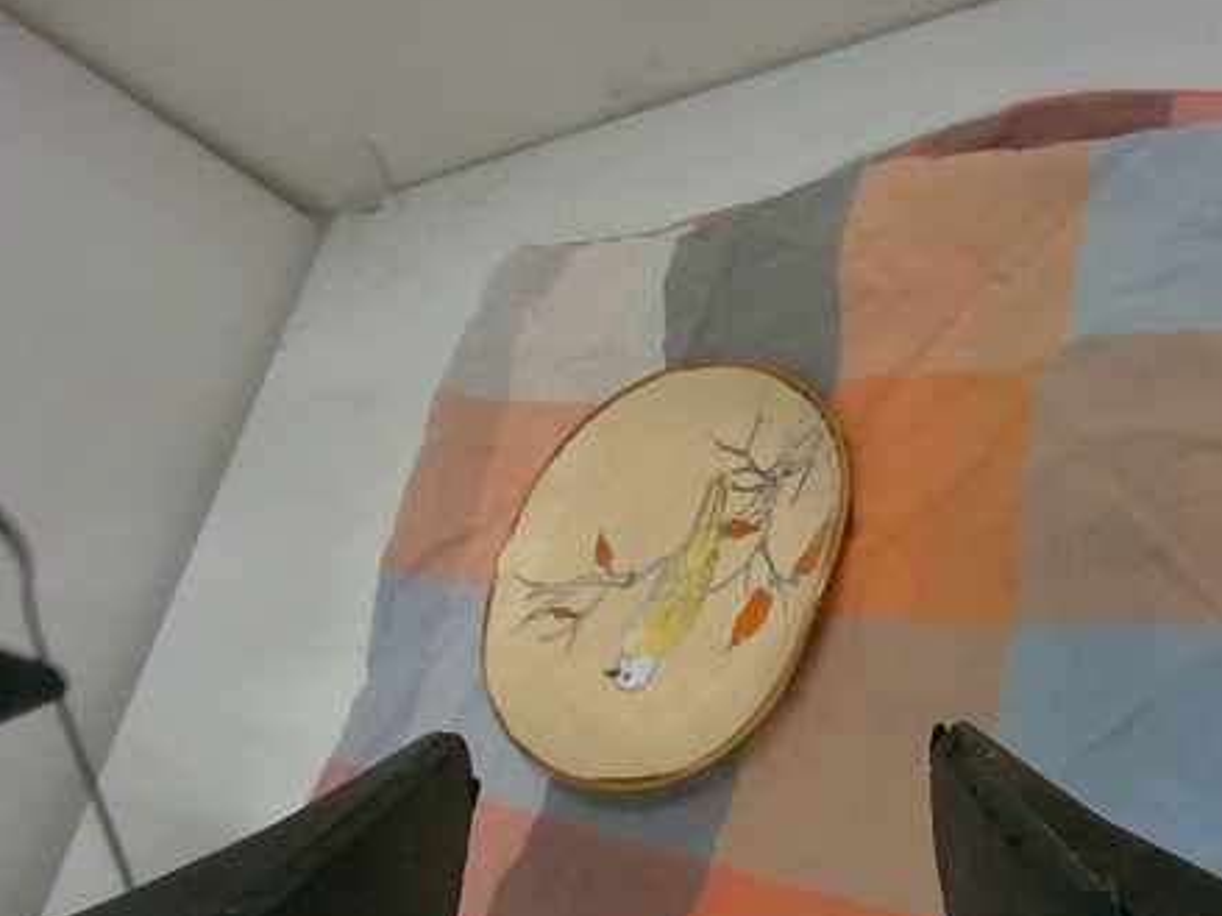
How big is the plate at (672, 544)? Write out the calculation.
True span ≈ 19.4 cm
Edges: (586, 783), (739, 362)
Span in the image = √((739 − 586)² + (783 − 362)²) = 448 px
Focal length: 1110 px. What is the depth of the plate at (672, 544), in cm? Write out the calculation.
Distance = focal length × true span ÷ span in the image = 1110 × 19.4 ÷ 448 = 48.1 cm
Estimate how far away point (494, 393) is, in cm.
58.9
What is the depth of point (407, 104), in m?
0.716
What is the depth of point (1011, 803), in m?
0.111
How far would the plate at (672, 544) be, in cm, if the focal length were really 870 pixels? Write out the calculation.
Distance = focal length × true span ÷ span in the image = 870 × 19.4 ÷ 448 = 37.7 cm
